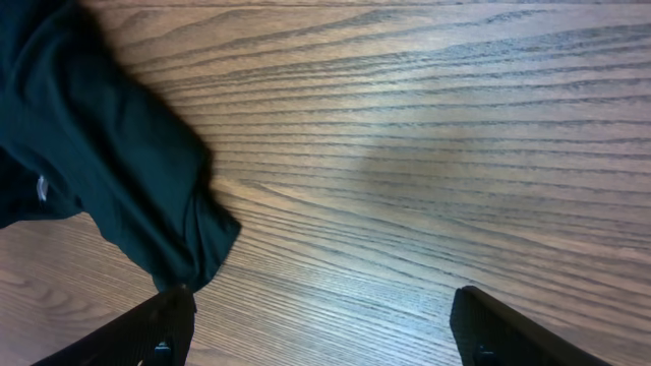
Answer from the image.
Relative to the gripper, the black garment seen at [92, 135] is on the left.
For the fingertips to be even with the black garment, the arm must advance 6.5 in.
